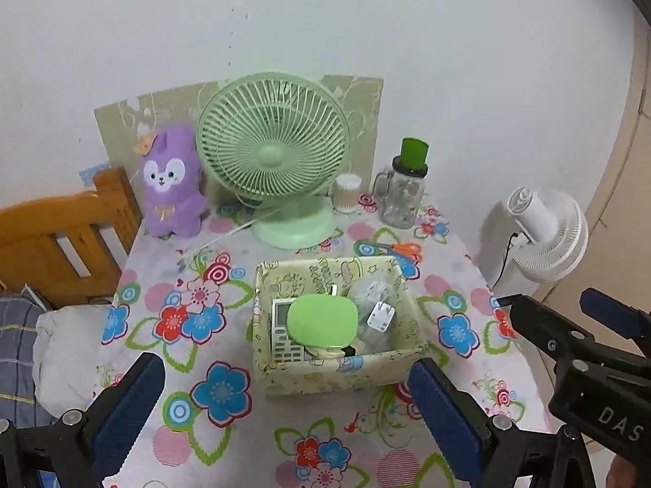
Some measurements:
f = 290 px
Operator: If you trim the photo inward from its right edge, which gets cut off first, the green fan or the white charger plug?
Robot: the white charger plug
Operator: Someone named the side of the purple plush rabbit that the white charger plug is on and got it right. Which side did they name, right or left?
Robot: right
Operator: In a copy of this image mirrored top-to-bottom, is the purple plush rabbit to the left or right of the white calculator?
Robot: left
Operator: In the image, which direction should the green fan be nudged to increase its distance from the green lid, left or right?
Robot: left
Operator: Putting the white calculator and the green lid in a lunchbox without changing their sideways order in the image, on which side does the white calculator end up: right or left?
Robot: left
